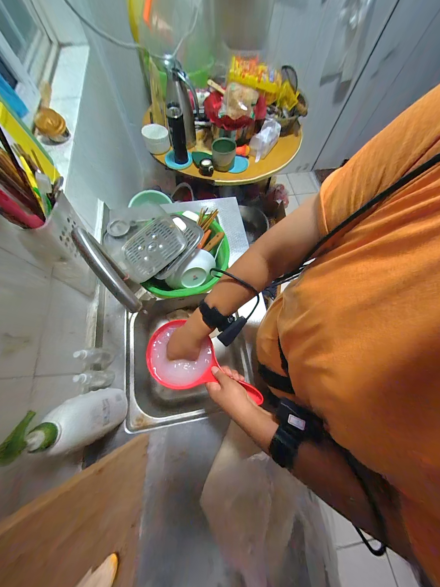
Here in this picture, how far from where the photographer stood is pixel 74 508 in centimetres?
28.4

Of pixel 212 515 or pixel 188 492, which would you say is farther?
pixel 188 492

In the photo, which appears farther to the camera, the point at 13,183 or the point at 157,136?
the point at 157,136

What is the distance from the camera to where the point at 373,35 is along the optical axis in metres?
1.009

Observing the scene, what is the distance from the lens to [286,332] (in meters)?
0.310

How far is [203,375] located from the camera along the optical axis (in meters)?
0.411

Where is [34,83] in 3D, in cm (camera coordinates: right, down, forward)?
(-58.4, -65.9, 58.4)

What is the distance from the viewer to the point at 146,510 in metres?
0.451

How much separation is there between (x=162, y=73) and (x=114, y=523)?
1535 mm

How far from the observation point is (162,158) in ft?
2.870

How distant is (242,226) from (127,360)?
643mm

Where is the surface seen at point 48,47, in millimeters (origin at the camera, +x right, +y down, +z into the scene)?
(-653, -934, 705)

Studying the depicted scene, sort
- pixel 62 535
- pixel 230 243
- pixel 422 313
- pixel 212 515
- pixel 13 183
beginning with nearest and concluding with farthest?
pixel 422 313
pixel 62 535
pixel 13 183
pixel 212 515
pixel 230 243

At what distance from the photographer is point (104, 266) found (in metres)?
0.264

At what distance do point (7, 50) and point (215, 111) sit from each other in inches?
24.42

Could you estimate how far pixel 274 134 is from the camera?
0.847m

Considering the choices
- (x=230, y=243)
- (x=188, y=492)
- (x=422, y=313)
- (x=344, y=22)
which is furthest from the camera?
(x=344, y=22)

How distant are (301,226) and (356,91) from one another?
5.553 feet

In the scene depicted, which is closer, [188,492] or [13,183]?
[13,183]

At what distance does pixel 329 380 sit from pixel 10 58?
43.17 inches

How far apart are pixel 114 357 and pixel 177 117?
0.876 metres

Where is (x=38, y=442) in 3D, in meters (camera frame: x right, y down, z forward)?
(-0.273, 0.224, 0.279)

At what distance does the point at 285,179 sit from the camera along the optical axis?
156.7cm
